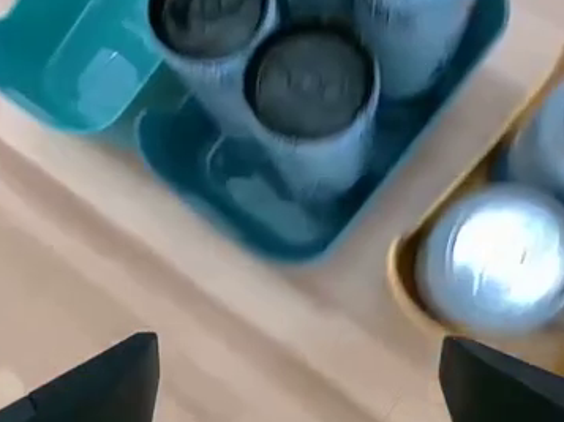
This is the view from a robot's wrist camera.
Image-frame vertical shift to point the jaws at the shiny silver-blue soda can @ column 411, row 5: up
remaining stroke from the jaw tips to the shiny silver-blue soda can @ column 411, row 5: 14 cm
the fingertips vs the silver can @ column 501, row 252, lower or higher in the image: lower
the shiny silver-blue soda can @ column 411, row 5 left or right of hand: right
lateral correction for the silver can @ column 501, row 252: right
